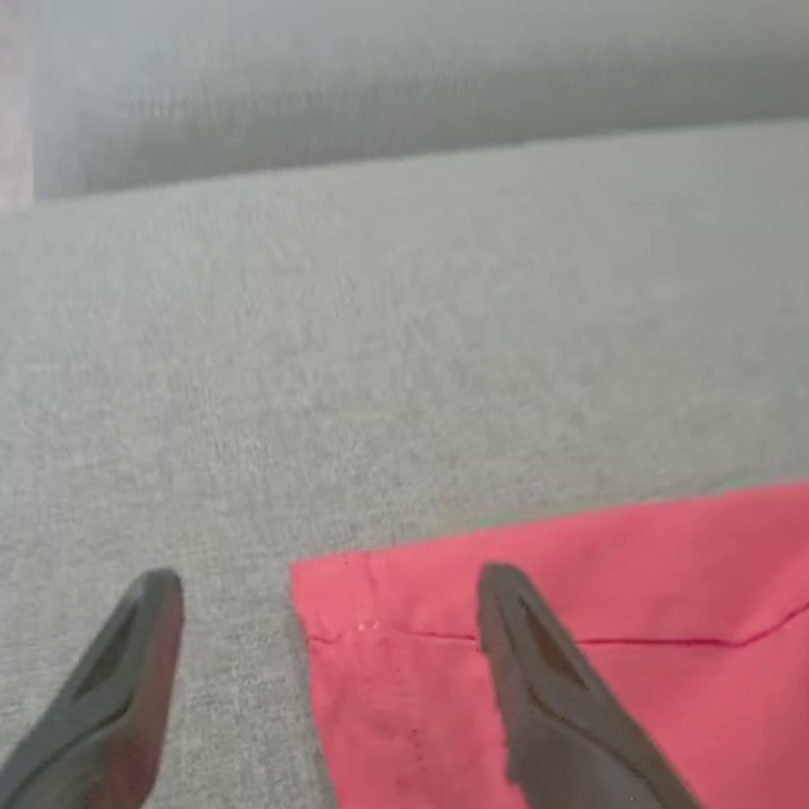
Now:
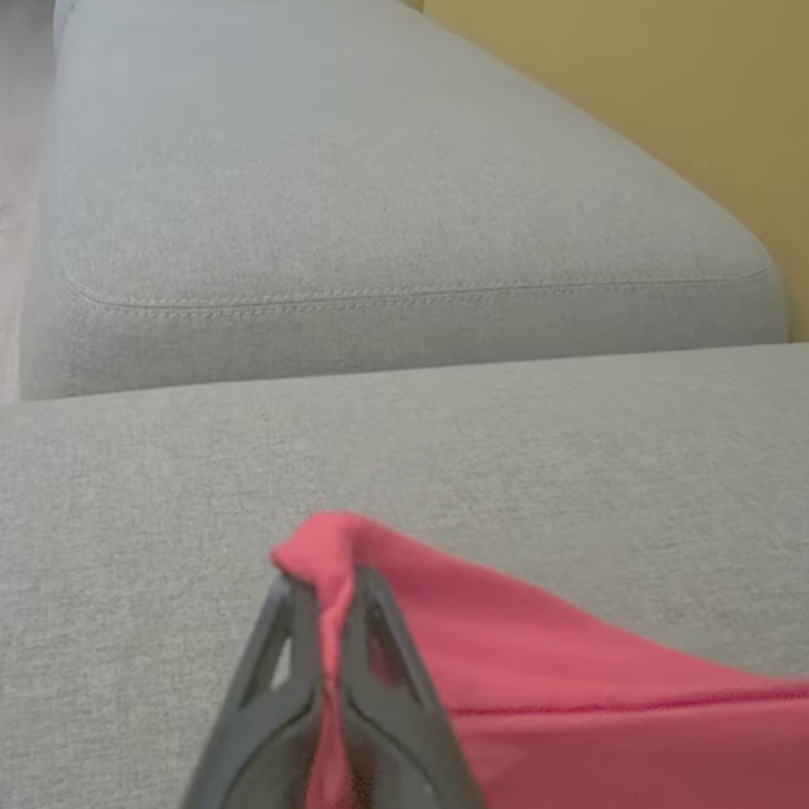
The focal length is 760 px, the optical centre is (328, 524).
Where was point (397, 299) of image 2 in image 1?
[435, 87]
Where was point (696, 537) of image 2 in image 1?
[773, 297]
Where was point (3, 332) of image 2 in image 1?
[14, 177]
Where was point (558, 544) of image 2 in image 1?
[622, 307]
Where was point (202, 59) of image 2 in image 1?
out of view
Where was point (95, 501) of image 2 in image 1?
[122, 285]
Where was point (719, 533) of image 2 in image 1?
[799, 293]
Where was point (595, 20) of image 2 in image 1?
out of view
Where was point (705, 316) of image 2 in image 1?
[777, 100]
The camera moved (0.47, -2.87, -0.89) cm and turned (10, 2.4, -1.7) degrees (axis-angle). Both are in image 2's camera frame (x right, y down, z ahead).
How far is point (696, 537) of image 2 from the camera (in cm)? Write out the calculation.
Same point in image 1: (773, 297)
Lens distortion: small
With the camera's turn undone = (773, 297) rotated by (-10, -2.4, 1.7) degrees = (722, 451)
Parallax in y = 451 - 537 = -86 px
Pixels from centre = 451 - 524 = -73 px
Depth = (focal length * move down - pixels from centre * move ahead) / parallax = (760 * (-2.87) - (-73) * (-0.89)) / (-86) = (-2181.2 - 64.97) / (-86) = -2246.17 / (-86) = 26.1 cm
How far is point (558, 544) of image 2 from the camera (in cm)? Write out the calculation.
Same point in image 1: (622, 307)
Lens distortion: small
With the camera's turn undone = (622, 307) rotated by (-10, -2.4, 1.7) degrees = (581, 455)
Parallax in y = 455 - 544 = -89 px
Pixels from centre = 455 - 524 = -69 px
Depth = (focal length * move down - pixels from centre * move ahead) / parallax = (760 * (-2.87) - (-69) * (-0.89)) / (-89) = (-2181.2 - 61.41) / (-89) = -2242.61 / (-89) = 25.2 cm
